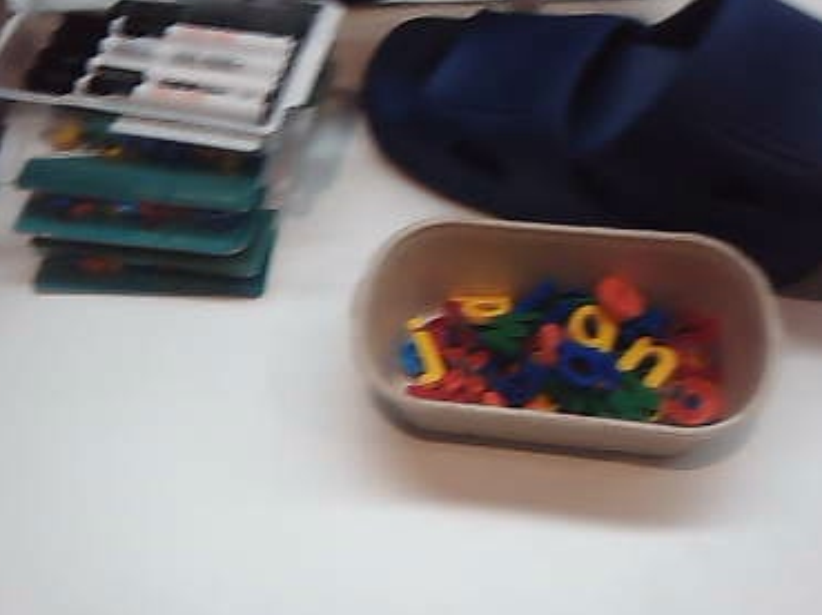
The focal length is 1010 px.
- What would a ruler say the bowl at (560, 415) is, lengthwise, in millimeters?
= 187
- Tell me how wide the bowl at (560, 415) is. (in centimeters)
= 11.2
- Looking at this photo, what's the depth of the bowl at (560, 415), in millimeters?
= 437
